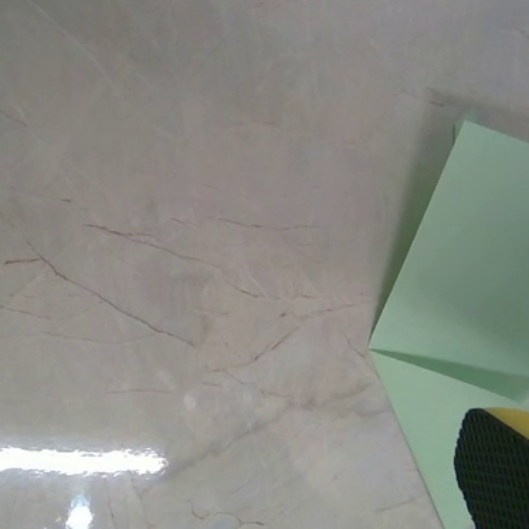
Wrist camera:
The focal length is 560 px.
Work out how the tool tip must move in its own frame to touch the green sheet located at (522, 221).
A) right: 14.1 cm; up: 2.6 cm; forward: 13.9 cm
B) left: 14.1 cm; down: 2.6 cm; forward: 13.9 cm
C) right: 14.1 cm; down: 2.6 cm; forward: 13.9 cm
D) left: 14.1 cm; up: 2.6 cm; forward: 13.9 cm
C
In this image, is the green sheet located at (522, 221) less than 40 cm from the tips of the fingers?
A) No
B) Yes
B
